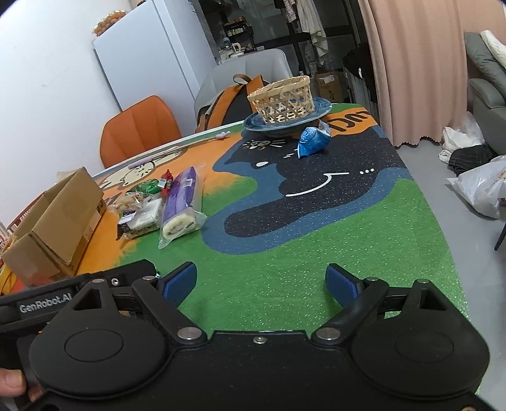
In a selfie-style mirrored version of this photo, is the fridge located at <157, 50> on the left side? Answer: no
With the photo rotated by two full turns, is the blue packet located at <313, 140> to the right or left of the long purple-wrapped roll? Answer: right
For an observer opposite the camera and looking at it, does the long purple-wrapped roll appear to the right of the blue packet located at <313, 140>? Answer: yes
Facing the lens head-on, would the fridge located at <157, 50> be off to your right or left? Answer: right
